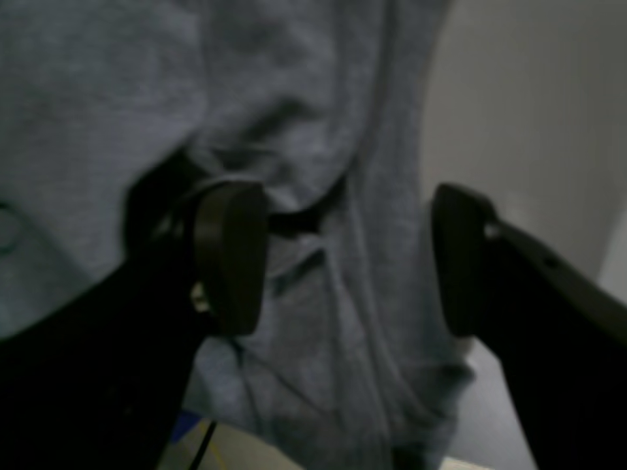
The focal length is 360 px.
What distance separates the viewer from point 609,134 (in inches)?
3.51

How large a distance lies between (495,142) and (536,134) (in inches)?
0.44

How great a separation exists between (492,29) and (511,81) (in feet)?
0.052

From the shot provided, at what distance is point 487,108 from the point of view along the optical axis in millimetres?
101

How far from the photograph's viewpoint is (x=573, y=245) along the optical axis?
100mm

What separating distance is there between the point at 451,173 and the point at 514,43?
0.039m

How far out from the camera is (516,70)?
0.313 feet

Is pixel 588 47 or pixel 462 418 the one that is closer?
pixel 588 47

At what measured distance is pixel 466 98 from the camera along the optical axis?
0.104m

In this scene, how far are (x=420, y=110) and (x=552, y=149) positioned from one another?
0.039 metres

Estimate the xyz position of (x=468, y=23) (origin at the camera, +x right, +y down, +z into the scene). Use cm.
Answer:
(4.5, -6.1, 9.9)

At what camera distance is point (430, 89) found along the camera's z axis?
0.108 m

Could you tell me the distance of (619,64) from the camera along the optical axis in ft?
0.279

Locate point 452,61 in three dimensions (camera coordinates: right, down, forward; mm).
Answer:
(42, -52, 103)

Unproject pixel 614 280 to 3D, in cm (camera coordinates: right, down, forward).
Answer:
(8.9, 1.3, 9.7)

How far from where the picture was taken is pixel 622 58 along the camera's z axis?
0.278 feet

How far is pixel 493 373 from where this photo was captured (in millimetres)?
109

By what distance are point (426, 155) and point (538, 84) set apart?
0.117 feet
